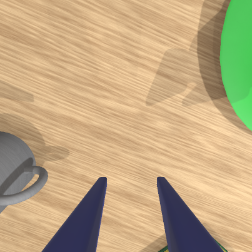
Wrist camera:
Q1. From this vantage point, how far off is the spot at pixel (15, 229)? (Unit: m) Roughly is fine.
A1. 0.33 m.

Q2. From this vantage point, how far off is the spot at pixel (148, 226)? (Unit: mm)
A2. 312 mm.

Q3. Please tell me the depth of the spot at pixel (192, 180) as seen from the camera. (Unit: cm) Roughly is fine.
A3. 29 cm.

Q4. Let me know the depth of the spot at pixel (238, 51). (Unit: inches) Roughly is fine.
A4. 9 in.

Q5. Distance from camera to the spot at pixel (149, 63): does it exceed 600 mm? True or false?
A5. False.

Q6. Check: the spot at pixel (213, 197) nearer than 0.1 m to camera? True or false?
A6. False.

